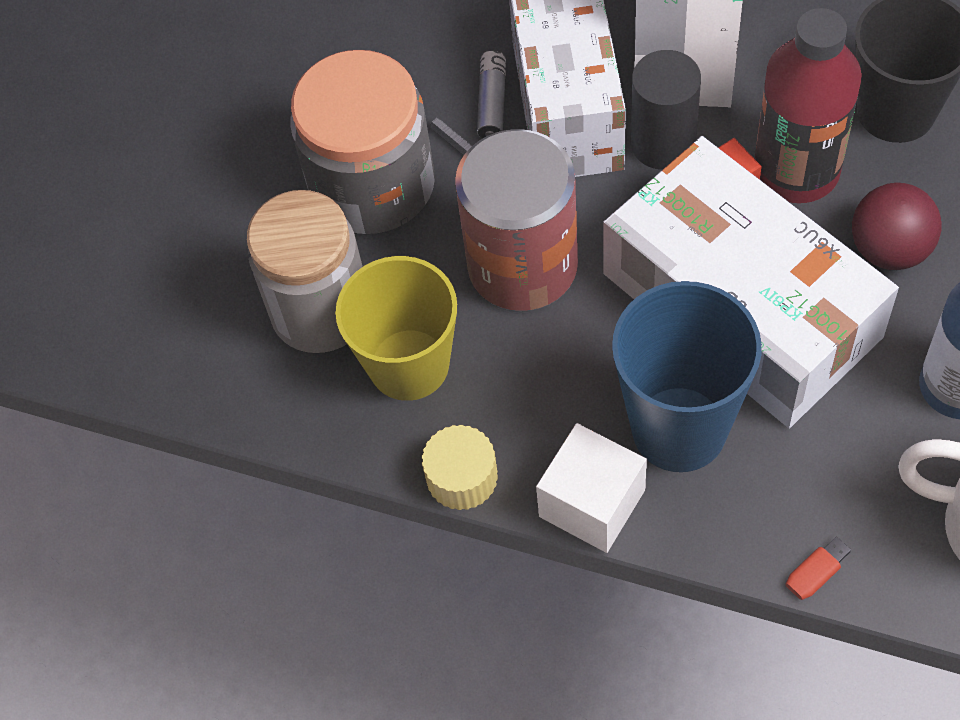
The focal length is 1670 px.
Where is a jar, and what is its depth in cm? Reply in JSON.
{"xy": [302, 266], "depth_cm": 101.9}
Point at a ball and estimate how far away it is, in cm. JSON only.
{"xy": [896, 226], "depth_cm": 106.3}
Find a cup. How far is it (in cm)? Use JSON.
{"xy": [399, 324], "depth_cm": 110.1}
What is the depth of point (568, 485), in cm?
100.0
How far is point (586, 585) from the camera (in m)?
1.857
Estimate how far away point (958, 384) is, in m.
1.017
